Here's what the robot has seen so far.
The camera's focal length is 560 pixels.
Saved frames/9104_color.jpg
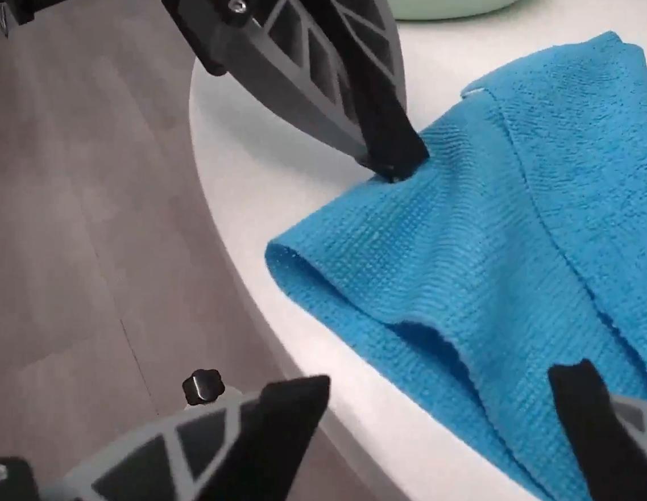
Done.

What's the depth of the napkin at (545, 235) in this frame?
The napkin at (545, 235) sits about 17.2 cm away.
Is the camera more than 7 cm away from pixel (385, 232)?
Yes.
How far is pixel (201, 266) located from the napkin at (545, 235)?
Best guess: 117.9 cm.
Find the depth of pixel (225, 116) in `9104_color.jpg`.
Its depth is about 25.0 cm.
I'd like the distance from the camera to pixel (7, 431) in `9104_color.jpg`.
Somewhere near 102.1 cm.
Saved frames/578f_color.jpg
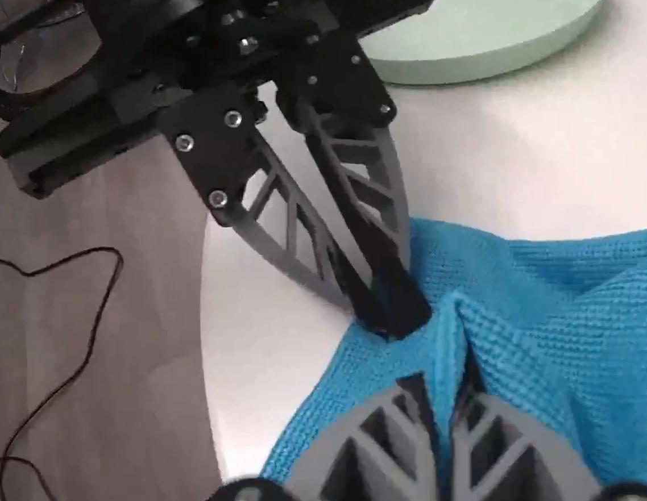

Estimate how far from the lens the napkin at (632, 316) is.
It's roughly 11.9 cm from the lens.
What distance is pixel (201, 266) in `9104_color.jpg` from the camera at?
About 129.7 cm from the camera.
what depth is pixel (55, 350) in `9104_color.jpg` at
It's about 115.0 cm away.
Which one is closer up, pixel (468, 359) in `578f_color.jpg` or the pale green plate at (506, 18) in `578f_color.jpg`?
Pretty sure it's pixel (468, 359) in `578f_color.jpg`.
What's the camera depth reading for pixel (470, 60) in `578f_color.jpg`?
Maybe 26.2 cm.
